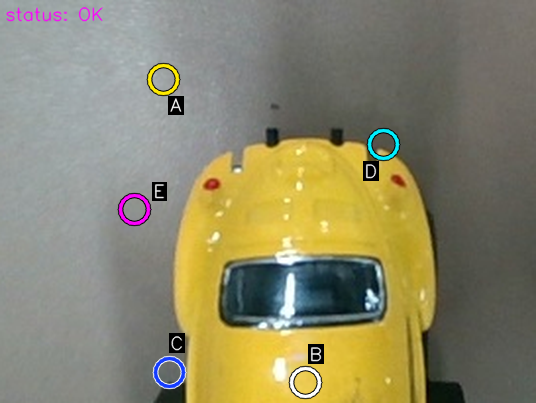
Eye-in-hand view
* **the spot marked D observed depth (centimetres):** 20
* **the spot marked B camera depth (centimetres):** 13
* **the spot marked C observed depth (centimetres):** 22
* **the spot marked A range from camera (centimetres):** 20
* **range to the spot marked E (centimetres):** 21
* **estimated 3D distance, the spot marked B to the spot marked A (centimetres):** 10
